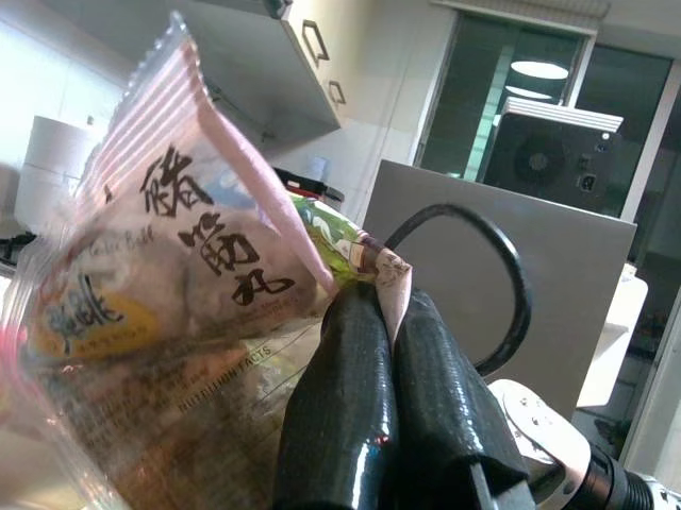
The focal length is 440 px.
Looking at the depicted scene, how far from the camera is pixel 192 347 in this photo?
0.346 feet

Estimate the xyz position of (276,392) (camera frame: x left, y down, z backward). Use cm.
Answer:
(1.6, 3.3, -10.6)

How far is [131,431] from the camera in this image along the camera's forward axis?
0.104m

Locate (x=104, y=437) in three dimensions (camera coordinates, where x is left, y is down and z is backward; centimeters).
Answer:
(5.8, 4.3, -10.4)

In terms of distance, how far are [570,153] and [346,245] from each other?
2.460ft

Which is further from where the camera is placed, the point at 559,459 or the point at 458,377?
the point at 559,459

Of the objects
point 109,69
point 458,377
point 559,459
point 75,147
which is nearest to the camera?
point 458,377

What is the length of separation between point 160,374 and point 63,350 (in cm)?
2.4

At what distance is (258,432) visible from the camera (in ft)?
0.348

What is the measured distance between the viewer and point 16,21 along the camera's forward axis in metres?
0.644

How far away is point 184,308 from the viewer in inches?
3.99

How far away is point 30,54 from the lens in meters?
0.675

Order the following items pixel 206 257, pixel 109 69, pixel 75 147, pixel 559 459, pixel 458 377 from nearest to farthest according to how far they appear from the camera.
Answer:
pixel 458 377 < pixel 206 257 < pixel 559 459 < pixel 75 147 < pixel 109 69

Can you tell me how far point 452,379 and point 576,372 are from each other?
745 millimetres

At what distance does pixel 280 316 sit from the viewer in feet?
0.340

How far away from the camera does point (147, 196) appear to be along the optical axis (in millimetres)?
88

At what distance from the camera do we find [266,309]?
10.2 centimetres

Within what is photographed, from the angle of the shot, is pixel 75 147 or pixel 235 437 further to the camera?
pixel 75 147

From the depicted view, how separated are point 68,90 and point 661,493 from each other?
3.132 feet

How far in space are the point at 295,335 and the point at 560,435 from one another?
9.07 inches

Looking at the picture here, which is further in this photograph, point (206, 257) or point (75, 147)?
point (75, 147)

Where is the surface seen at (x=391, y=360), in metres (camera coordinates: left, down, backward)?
(-0.008, 0.016, -0.068)

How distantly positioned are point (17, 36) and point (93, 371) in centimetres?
78.3
